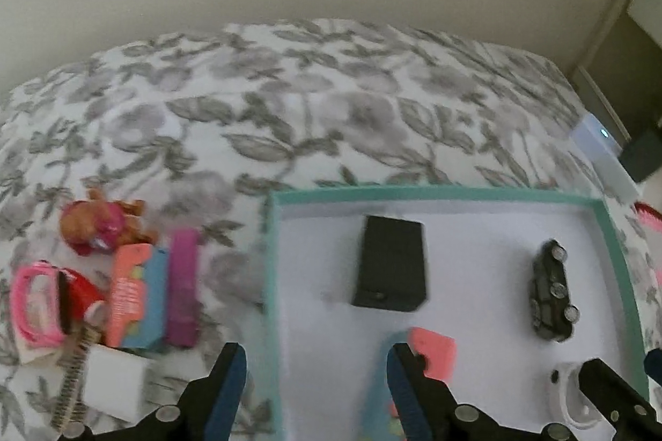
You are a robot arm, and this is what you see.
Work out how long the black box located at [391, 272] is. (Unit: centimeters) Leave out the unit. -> 6
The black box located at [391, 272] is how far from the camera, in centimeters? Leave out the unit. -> 18
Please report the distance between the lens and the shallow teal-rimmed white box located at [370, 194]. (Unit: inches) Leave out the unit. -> 8
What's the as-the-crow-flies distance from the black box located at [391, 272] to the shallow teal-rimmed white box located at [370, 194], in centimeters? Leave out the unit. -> 6
